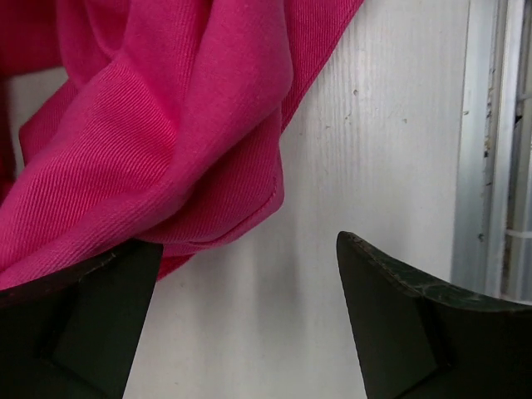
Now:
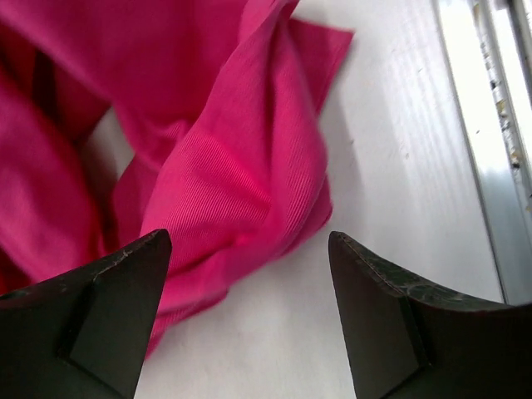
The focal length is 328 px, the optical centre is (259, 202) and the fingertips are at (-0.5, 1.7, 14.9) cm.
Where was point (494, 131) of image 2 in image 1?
[480, 116]
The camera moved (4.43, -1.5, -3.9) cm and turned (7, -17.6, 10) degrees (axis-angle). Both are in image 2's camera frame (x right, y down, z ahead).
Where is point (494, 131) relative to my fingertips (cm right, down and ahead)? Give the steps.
Same point in image 1: (480, 116)
Lens distortion: small
With the camera's turn undone = (480, 116) rotated by (-7, 17.6, -10) degrees = (634, 81)
Shift in x = 634 − 494 = 140 px
Pixels from centre = 634 − 259 = 375 px
Depth = (focal length × move right − pixels from centre × move ahead) ÷ shift = (328 × 4.43 − 375 × (-3.9)) ÷ 140 = (1453.04 − (-1462.5)) ÷ 140 = 2915.54 ÷ 140 = 20.8 cm
Right of the camera ≈ 15.1 cm
Down from the camera ≈ -4.6 cm
Offset = (right, down, depth) − fingertips = (15.1, -4.6, 20.8) − (-0.5, 1.7, 14.9) = (15.6, -6.3, 5.9) cm
Would closing now pinch that exact spot? no
